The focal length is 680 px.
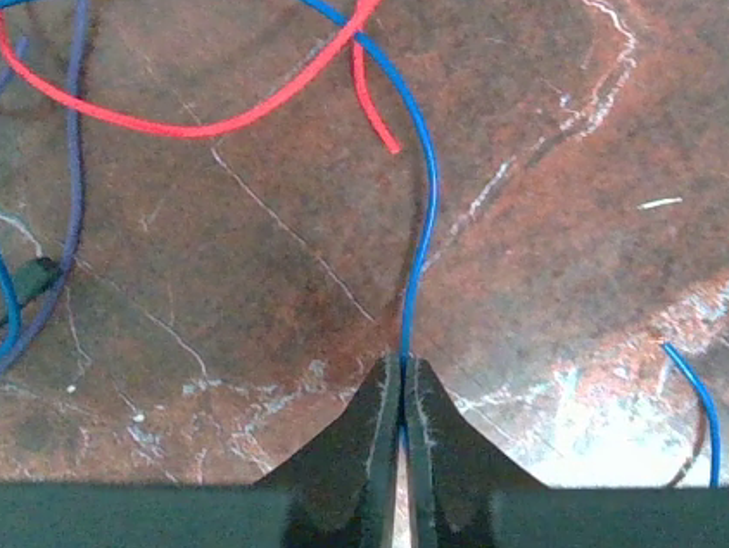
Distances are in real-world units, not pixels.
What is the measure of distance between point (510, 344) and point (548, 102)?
5.5cm

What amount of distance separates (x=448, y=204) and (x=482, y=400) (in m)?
0.046

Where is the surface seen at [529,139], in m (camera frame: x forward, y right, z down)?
(0.147, 0.036, -0.029)

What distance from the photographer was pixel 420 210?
0.149 m

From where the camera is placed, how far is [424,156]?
14.7 cm

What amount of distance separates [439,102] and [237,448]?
90mm

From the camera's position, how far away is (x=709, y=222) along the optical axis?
0.492 ft

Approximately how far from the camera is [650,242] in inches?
5.93

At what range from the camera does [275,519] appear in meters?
0.033

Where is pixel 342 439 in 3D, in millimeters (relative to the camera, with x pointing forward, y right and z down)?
(95, -3, 23)

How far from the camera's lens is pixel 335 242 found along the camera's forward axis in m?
0.149

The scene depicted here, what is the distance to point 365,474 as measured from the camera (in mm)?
83

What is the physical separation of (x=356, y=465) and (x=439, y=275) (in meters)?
0.072

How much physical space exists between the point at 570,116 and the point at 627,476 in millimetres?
86

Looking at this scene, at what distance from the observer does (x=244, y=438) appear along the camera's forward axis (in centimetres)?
15.5

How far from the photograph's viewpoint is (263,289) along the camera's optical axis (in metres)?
0.150

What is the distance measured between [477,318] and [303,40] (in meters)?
0.071

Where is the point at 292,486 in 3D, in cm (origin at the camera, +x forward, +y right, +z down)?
(8.0, -0.8, 2.5)
